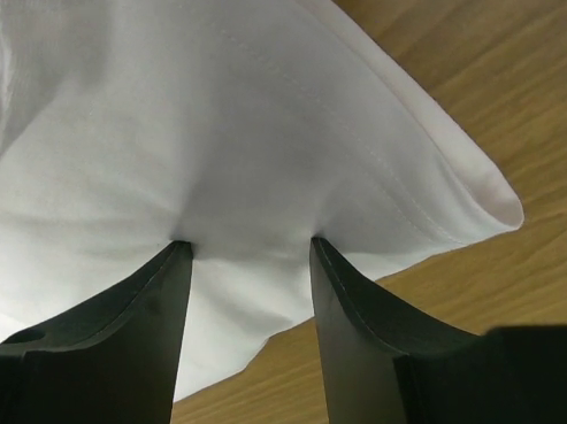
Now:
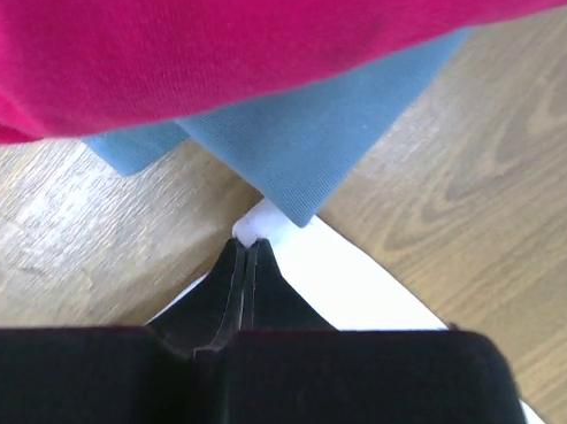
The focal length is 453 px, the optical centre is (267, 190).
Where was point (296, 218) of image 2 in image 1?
moved
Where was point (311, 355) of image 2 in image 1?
on the gripper
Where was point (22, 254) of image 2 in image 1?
out of view
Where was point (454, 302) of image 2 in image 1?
out of view
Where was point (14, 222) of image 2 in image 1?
out of view
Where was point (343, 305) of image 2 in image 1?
out of view
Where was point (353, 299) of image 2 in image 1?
out of view
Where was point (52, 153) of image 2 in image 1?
out of view
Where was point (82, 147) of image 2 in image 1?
out of view
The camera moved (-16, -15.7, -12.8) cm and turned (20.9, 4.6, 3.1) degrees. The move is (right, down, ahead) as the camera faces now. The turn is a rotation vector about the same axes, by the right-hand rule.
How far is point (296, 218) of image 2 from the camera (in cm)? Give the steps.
Match in image 1: it moved, so can't triangulate
Depth: about 13.0 cm
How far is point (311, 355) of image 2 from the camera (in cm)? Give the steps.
Match in image 1: it moves with the camera, so can't triangulate
Depth: about 3.3 cm
